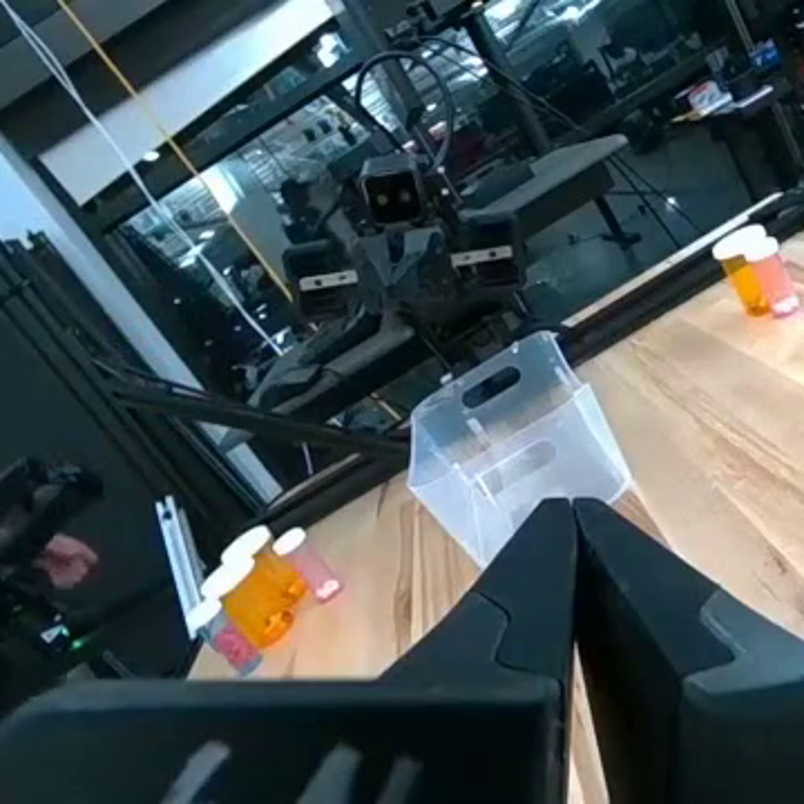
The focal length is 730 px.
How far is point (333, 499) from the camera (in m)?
0.781
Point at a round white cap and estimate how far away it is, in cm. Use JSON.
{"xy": [251, 543], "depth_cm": 61.7}
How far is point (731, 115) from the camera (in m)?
2.406
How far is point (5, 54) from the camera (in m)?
3.075
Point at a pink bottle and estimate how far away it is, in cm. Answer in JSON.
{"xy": [760, 253], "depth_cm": 58.3}
